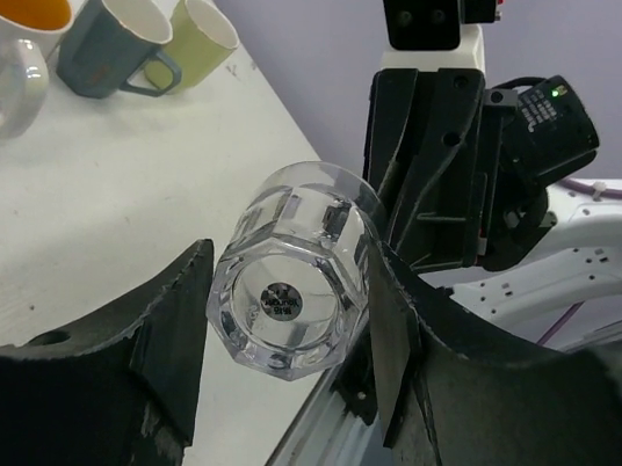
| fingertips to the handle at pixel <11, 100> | 30.1 centimetres |
